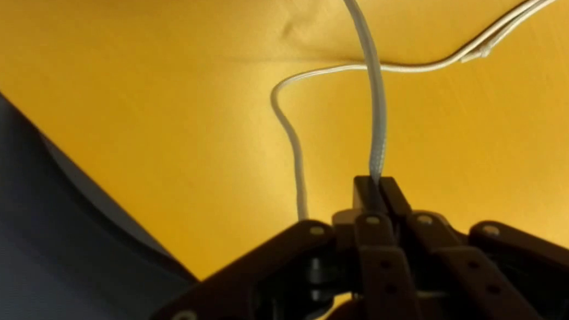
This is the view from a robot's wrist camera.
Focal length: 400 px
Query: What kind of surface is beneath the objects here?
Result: A smooth yellow-orange tabletop
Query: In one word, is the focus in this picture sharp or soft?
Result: Soft
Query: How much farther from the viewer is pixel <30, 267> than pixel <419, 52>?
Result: about 0.199 m
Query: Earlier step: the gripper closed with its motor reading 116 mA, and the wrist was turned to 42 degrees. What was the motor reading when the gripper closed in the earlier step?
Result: The motor reading was 116 mA when the gripper closed.
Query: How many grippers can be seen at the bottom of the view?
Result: There is one gripper at the bottom of the view.
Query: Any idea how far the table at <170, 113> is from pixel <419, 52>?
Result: about 0.289 m
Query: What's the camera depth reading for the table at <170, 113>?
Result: about 0.477 m
